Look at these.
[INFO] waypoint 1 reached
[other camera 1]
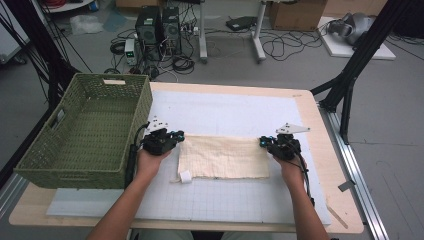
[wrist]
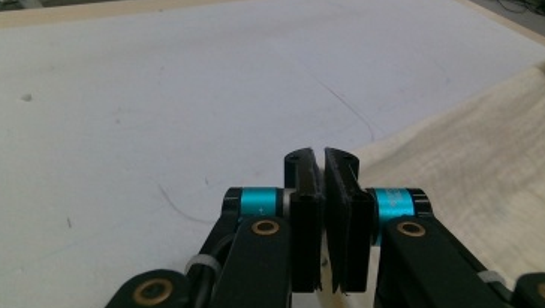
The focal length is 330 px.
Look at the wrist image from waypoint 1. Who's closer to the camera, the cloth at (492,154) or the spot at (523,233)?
spot at (523,233)

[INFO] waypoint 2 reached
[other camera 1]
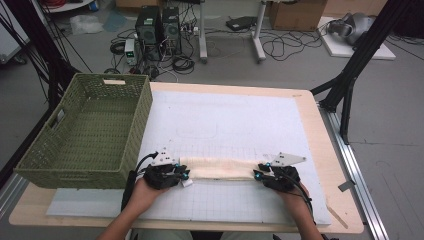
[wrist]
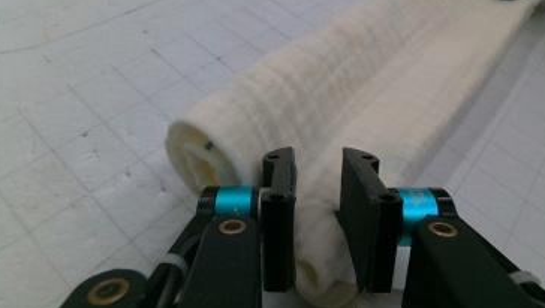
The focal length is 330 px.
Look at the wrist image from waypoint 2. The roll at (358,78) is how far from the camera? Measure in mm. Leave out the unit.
148

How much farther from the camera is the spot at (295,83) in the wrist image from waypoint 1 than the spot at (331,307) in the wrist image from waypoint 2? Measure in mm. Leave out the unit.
168

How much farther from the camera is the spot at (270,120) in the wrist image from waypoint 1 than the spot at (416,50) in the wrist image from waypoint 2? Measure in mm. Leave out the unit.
48

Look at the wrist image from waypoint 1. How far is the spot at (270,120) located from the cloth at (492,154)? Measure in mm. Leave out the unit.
163

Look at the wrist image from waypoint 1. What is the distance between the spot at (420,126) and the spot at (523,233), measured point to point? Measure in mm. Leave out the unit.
95

